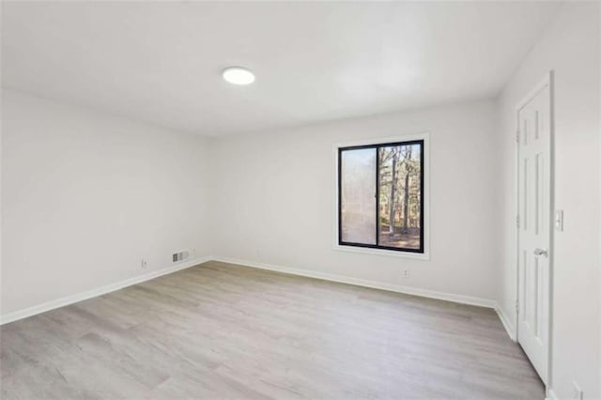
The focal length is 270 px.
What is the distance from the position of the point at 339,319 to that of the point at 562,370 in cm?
177

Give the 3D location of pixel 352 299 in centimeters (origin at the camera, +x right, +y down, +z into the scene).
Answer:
(67, 128, 345)

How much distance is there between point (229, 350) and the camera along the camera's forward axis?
7.69ft

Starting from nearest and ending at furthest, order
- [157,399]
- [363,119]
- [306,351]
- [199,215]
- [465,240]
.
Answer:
[157,399], [306,351], [465,240], [363,119], [199,215]

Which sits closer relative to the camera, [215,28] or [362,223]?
[215,28]

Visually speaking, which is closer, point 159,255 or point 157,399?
point 157,399

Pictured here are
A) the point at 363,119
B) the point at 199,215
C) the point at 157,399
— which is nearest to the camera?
the point at 157,399

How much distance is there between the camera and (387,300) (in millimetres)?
3381

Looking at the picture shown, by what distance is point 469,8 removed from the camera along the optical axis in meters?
1.63

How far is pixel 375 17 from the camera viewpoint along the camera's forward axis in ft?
5.55

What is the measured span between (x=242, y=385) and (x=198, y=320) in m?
1.21

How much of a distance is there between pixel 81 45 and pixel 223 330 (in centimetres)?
273

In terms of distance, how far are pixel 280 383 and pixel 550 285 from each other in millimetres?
1934

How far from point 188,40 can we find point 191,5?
1.33 feet

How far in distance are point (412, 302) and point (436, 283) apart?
447 mm

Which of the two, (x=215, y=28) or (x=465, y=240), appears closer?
(x=215, y=28)

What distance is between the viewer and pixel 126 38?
1.93 m

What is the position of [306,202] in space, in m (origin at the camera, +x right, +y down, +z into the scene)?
(0.10, 0.04, 4.44)

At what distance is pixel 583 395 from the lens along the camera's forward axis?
1349 millimetres

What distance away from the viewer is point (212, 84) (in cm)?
277

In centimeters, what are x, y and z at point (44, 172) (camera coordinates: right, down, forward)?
(-302, -33, 315)

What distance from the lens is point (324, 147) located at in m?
4.25

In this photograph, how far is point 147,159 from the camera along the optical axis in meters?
4.26
